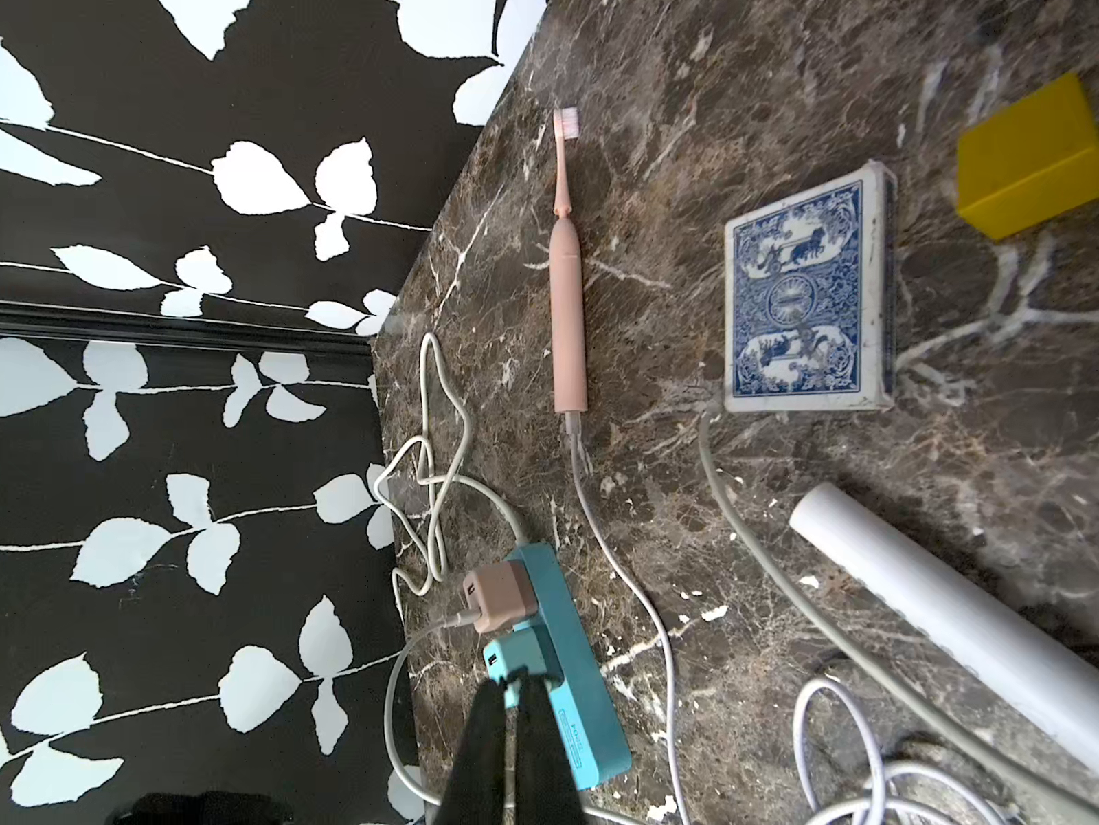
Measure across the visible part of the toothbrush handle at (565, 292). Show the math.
True span ≈ 13.6 cm
Edges: (563, 217), (570, 411)
Span in pixels = √((570 − 563)² + (411 − 217)²) = 194 px
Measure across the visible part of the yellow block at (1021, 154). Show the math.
True span ≈ 4.0 cm
Edges: (1003, 110), (1049, 218)
Span in pixels = √((1049 − 1003)² + (218 − 110)²) = 117 px
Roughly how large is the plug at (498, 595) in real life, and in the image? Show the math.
True span ≈ 5.0 cm
Edges: (469, 606), (531, 584)
Span in pixels = √((531 − 469)² + (606 − 584)²) = 66 px
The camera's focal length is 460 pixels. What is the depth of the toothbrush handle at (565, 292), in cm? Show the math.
Distance from the camera = focal length × true span / span in pixels = 460 × 13.6 / 194 = 32.2 cm
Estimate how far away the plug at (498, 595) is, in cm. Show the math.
Distance from the camera = focal length × true span / span in pixels = 460 × 5.0 / 66 = 34.8 cm
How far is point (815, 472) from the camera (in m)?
0.218
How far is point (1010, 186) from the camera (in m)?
0.142
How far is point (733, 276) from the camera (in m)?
0.232
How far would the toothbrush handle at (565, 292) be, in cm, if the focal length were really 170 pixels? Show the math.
Distance from the camera = focal length × true span / span in pixels = 170 × 13.6 / 194 = 11.9 cm
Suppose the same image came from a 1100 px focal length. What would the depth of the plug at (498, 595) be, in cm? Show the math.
Distance from the camera = focal length × true span / span in pixels = 1100 × 5.0 / 66 = 83.3 cm
